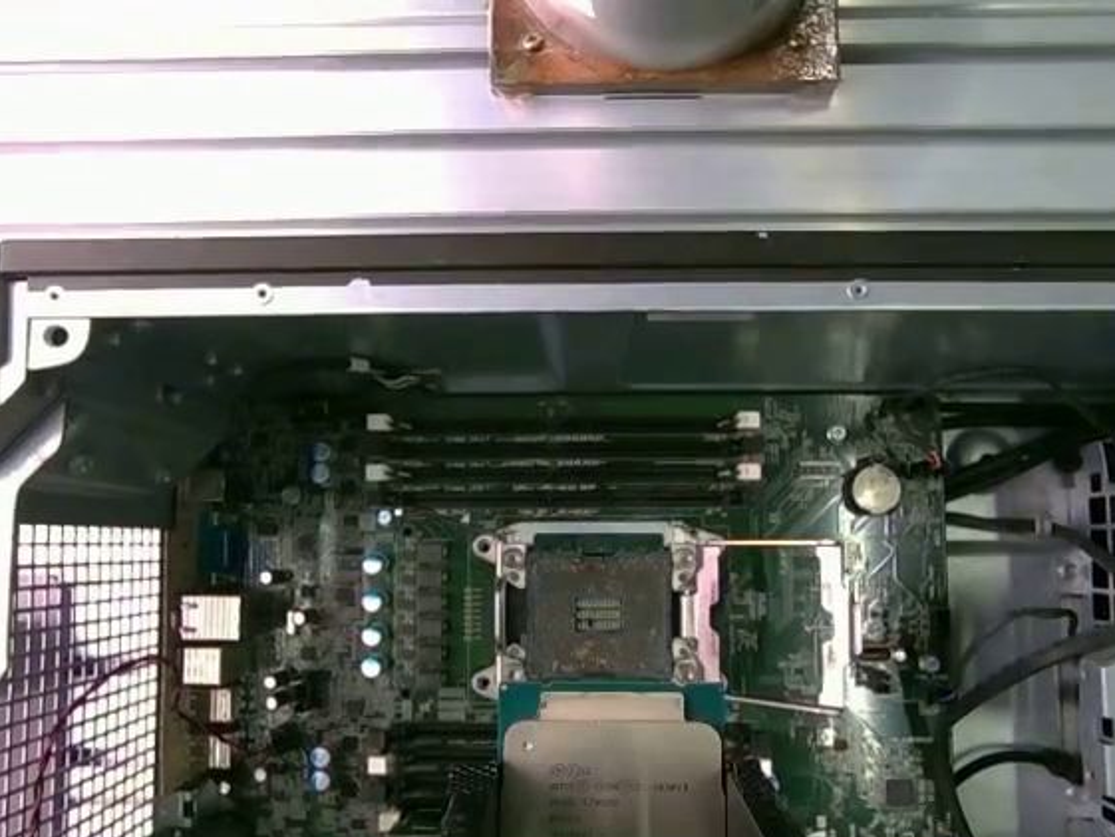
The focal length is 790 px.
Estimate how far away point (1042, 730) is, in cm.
32.9
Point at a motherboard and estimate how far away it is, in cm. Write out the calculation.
Position in the image: (464, 567)
Endpoints: (244, 652), (945, 667)
Size in the image = sqrt((945 - 244)^2 + (667 - 652)^2) = 701 px
Real size ≈ 28.6 cm
Distance from the camera = focal length * real size / size in the image = 790 * 28.6 / 701 = 32.2 cm
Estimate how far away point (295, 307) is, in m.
0.183
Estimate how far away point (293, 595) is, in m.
0.327
